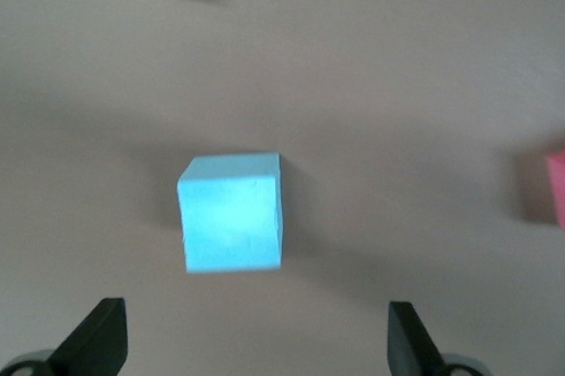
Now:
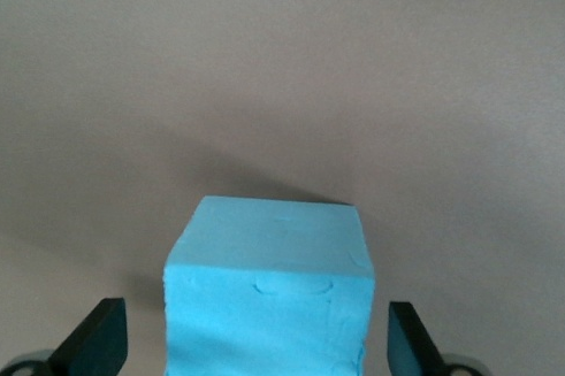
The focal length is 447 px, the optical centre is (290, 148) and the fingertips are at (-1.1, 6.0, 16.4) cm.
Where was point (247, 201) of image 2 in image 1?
[217, 156]
